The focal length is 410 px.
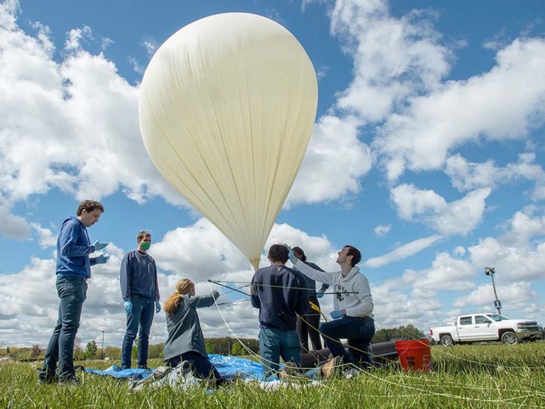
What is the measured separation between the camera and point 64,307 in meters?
3.86

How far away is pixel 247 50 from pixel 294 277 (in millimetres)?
3035

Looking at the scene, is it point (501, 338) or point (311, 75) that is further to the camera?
point (501, 338)

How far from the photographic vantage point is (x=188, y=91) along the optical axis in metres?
5.38

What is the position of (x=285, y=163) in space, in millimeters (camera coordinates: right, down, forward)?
(174, -582, 5829)

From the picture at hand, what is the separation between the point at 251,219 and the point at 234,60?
2138 mm

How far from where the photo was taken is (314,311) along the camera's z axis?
5.78m

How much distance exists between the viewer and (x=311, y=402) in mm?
2127

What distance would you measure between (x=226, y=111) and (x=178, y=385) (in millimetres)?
3695

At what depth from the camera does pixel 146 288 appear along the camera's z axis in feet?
18.6

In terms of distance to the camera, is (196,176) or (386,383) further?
(196,176)

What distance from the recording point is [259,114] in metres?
5.45

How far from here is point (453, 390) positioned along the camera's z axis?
7.72ft

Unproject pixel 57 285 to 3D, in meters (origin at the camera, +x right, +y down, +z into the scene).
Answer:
(-2.20, 0.83, 3.98)

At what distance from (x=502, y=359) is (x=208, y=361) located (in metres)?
3.88

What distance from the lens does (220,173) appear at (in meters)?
5.50

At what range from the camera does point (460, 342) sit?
19347mm

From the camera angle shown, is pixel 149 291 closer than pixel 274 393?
No

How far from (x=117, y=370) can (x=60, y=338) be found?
1400 mm

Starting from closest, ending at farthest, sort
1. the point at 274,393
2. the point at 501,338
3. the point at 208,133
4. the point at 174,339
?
the point at 274,393
the point at 174,339
the point at 208,133
the point at 501,338

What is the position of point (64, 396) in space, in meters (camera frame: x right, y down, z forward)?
(-1.22, 1.12, 2.28)

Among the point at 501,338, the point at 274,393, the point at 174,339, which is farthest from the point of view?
the point at 501,338

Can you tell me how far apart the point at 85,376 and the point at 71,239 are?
4.37 feet
